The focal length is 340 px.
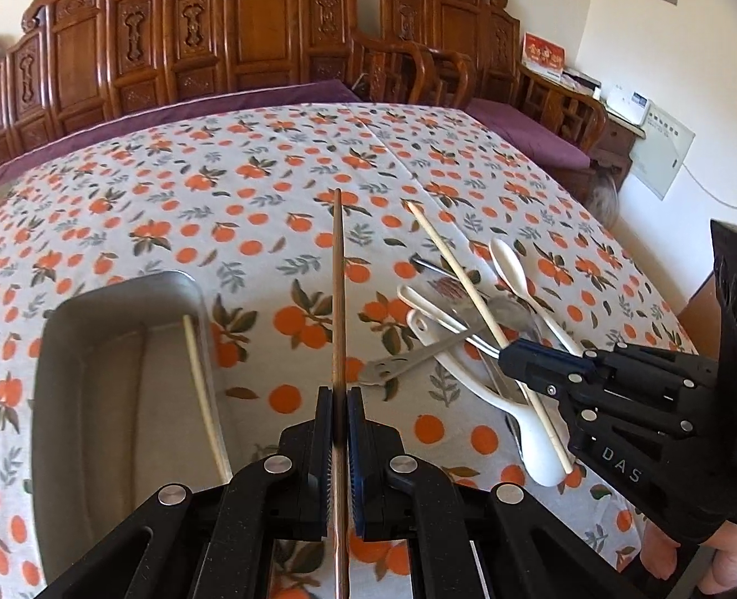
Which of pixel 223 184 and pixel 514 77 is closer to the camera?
pixel 223 184

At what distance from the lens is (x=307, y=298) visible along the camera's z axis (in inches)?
10.66

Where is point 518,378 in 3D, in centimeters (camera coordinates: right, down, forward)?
(8.3, 4.2, 17.3)

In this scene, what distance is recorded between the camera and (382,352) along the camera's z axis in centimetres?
24.8

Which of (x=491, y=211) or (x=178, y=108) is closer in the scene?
(x=491, y=211)

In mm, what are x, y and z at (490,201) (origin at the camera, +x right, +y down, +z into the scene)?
(164, -130, 421)

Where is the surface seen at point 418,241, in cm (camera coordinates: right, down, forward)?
(5.0, -5.9, 33.9)

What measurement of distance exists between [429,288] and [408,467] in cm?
22.8

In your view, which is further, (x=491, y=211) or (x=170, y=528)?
(x=491, y=211)

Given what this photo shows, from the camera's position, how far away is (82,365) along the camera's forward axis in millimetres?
190

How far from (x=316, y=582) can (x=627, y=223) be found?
78.37 inches

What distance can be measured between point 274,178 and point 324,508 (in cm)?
38.7

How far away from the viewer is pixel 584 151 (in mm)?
1094

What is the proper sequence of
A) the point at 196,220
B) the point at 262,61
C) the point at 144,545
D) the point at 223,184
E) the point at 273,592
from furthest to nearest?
the point at 262,61 → the point at 223,184 → the point at 196,220 → the point at 273,592 → the point at 144,545

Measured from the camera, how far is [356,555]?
153 mm

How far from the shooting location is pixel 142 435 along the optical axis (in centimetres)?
17.4

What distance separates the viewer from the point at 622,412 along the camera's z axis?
110mm

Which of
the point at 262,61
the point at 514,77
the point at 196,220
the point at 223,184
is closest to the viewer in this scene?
the point at 196,220

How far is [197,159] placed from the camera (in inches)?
16.23

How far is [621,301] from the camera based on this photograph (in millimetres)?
337

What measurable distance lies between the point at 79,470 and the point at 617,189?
2.133 meters

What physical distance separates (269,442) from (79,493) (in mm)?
140

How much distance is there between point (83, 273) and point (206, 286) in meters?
0.148
